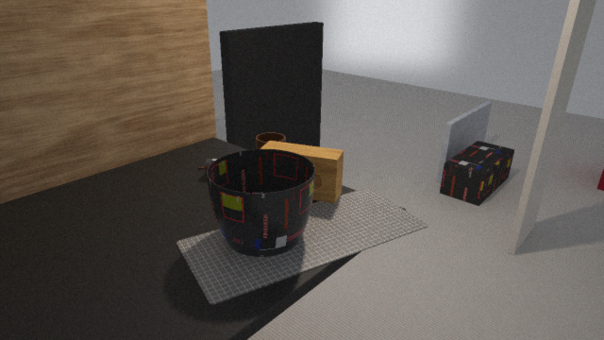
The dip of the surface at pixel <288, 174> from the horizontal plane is 85 deg.
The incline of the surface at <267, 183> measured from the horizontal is 81 deg.
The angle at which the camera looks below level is 24 deg.
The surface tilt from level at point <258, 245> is 74 deg.
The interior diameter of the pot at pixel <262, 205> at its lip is 20.3 cm.
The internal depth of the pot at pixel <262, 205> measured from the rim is 14.6 cm.
